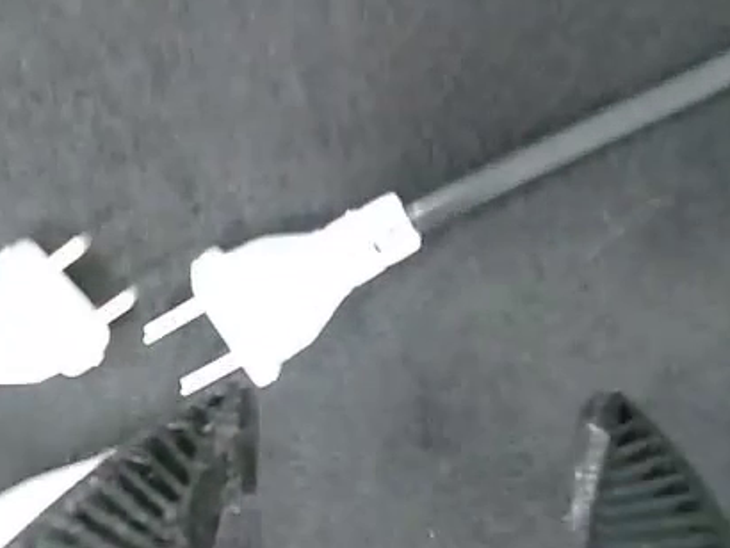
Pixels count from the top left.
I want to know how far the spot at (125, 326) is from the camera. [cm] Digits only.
15.6
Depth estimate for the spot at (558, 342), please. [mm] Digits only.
157
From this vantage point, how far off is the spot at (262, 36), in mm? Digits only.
136
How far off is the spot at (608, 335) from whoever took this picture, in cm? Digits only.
15.6
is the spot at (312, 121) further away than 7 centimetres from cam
yes
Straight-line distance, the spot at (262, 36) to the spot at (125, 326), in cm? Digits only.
6.2
